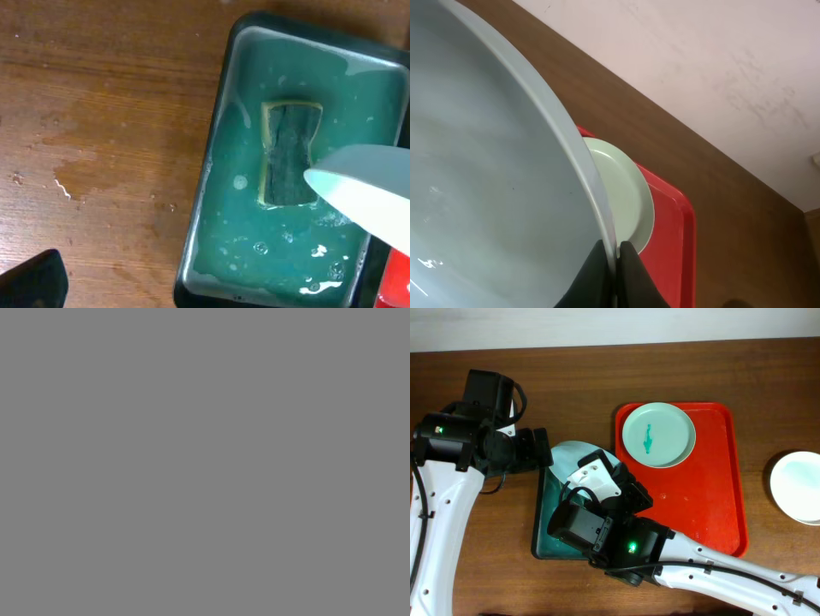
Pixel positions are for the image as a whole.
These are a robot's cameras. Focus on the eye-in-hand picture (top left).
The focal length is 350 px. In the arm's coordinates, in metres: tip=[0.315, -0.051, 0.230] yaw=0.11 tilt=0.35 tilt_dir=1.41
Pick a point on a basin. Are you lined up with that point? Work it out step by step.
Basin: pixel (218, 141)
Spot straight below the gripper: (218, 147)
Offset right in the picture ≈ 0.002 m
Offset up in the picture ≈ 0.005 m
Picture right, in the arm's axes = (cos(yaw), sin(yaw)) = (cos(0.11), sin(0.11)) = (0.994, 0.110)
Picture up, in the arm's axes = (-sin(yaw), cos(yaw)) = (-0.110, 0.994)
Move = offset right × picture right + offset up × picture up = 0.002 × (0.994, 0.110) + 0.005 × (-0.110, 0.994) = (0.001, 0.005) m
Goal = tip + move = (0.315, -0.051) + (0.001, 0.005) = (0.316, -0.046) m
Distance to move = √(0.001² + 0.005²) = 0.005 m
Lined up (within 0.02 m)? 0.005 < 0.02, so yes
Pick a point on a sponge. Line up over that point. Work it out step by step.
Sponge: pixel (290, 152)
Spot straight below the gripper: (218, 147)
Offset right in the picture ≈ 0.065 m
Offset up in the picture ≈ -0.003 m
Picture right, in the arm's axes = (cos(yaw), sin(yaw)) = (cos(0.11), sin(0.11)) = (0.994, 0.110)
Picture up, in the arm's axes = (-sin(yaw), cos(yaw)) = (-0.110, 0.994)
Move = offset right × picture right + offset up × picture up = 0.065 × (0.994, 0.110) + (-0.003) × (-0.110, 0.994) = (0.065, 0.004) m
Goal = tip + move = (0.315, -0.051) + (0.065, 0.004) = (0.380, -0.047) m
Distance to move = √(0.065² + 0.004²) = 0.065 m
Lined up before the move (within 0.02 m)? 0.065 ≥ 0.02, so no
